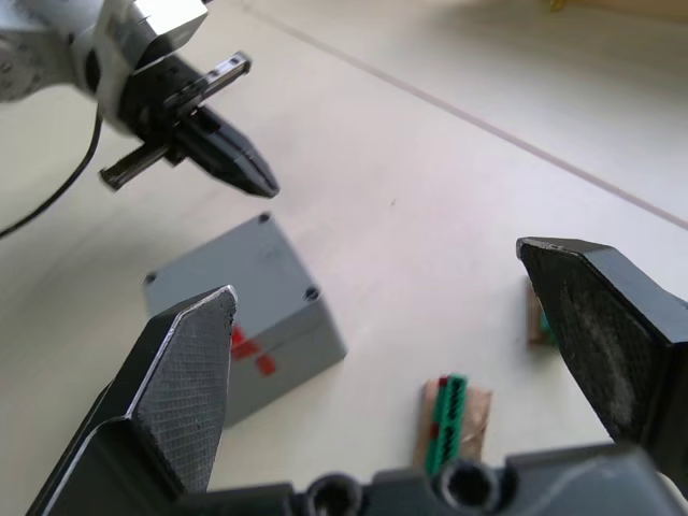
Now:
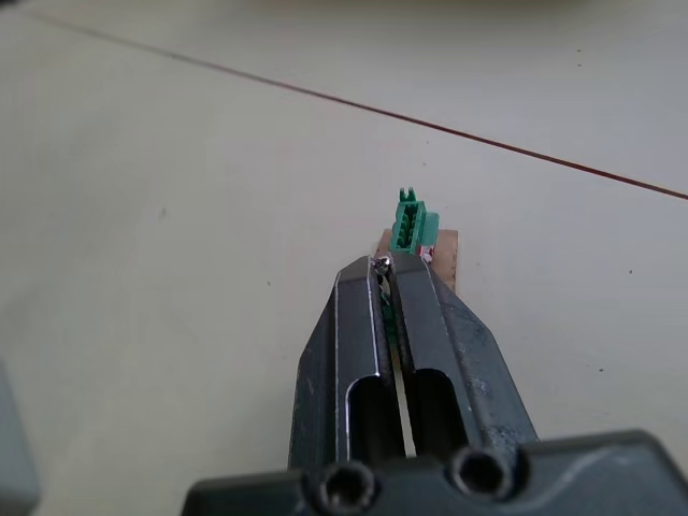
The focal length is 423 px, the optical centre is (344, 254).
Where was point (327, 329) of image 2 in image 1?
on the gripper
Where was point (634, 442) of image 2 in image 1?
on the gripper
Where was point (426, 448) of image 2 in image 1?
on the gripper
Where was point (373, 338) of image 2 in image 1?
on the gripper
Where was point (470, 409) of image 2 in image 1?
on the gripper
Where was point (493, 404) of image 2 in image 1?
on the gripper
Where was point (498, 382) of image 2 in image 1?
on the gripper
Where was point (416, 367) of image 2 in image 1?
on the gripper
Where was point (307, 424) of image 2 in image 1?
on the gripper
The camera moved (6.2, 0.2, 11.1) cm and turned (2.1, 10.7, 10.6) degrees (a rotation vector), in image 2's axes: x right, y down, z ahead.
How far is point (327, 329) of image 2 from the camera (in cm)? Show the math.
Same point in image 1: it moves with the camera, so can't triangulate
Depth by eye ≈ 7.4 cm
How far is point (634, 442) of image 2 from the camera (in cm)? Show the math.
Same point in image 1: it moves with the camera, so can't triangulate
Depth by eye ≈ 4.7 cm
